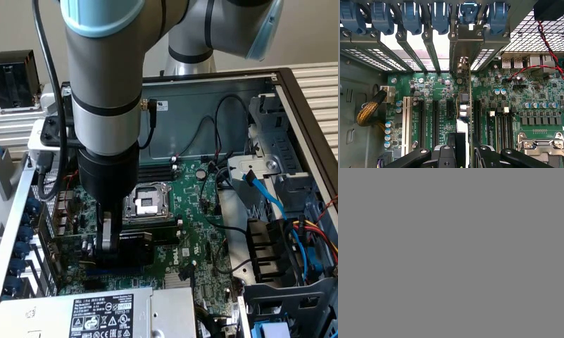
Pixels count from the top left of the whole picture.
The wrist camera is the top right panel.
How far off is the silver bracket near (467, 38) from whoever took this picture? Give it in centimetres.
10.7 cm

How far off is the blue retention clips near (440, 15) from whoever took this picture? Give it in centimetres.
9.2 cm

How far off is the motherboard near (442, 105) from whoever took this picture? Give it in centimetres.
20.9 cm

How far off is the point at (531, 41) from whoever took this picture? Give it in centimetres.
15.2 cm

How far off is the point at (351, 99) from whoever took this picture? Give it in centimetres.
14.6 cm

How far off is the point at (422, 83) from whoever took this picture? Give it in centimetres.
21.3 cm

